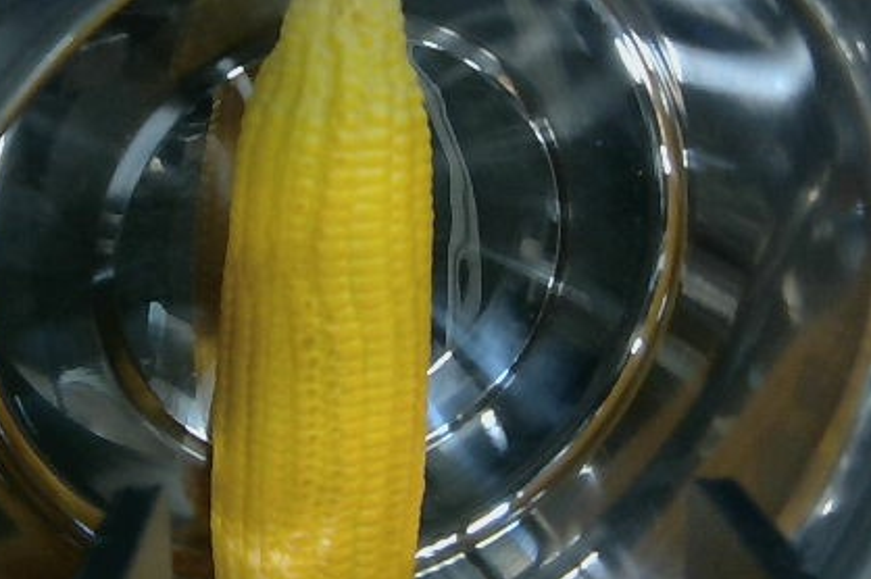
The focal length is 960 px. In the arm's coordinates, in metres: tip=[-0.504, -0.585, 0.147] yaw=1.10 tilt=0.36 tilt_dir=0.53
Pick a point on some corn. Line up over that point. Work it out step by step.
Corn: at (319, 413)
Where the gripper would land: (319, 352)
Gap right in the picture ≈ 0.000 m
Gap up in the picture ≈ -0.015 m
Picture right, in the arm's axes = (cos(yaw), sin(yaw)) = (cos(1.10), sin(1.10)) = (0.454, 0.891)
Picture up, in the arm's axes = (-sin(yaw), cos(yaw)) = (-0.891, 0.454)
Move = gap right · picture right + gap up · picture up = 0.000 · (0.454, 0.891) + (-0.015) · (-0.891, 0.454) = (0.013, -0.007) m
New position = tip + move = (-0.504, -0.585) + (0.013, -0.007) = (-0.491, -0.592) m
Distance to move = √(0.013² + (-0.007)²) = 0.015 m
Lined up before moving (within 0.02 m)? 0.015 < 0.02, so yes
